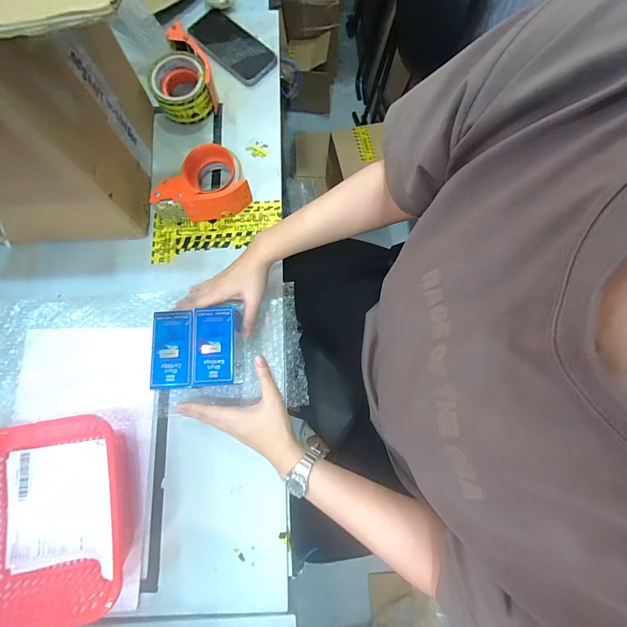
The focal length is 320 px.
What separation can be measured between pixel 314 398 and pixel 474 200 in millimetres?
458

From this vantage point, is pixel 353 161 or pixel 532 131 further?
pixel 353 161

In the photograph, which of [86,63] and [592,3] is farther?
[86,63]

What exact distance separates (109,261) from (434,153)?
509mm

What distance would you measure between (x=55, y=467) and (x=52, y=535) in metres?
0.086

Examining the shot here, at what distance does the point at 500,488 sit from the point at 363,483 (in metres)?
0.208

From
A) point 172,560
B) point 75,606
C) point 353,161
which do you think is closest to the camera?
point 75,606

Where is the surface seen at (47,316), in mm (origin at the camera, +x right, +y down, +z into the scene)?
(-413, 5, 502)

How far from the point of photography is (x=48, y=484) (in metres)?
0.453

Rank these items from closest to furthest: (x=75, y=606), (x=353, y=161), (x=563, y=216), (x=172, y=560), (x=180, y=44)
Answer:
1. (x=563, y=216)
2. (x=75, y=606)
3. (x=172, y=560)
4. (x=180, y=44)
5. (x=353, y=161)

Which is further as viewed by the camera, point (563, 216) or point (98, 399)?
point (98, 399)

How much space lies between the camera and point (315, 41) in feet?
4.076

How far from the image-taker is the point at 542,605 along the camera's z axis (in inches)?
6.79

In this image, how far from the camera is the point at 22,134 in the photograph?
30.7 centimetres

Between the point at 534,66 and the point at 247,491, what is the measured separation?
20.52 inches

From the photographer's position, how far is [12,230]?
0.479 metres

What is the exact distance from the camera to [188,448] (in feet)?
1.522

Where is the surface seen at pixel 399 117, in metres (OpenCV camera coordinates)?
(0.091, -0.206, 0.338)

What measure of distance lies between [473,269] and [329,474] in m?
0.277

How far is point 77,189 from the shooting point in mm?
397

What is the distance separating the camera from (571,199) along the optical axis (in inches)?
6.03

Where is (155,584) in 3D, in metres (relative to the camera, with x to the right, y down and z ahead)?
(-0.214, 0.368, 0.437)

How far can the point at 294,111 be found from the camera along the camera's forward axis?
4.590 feet
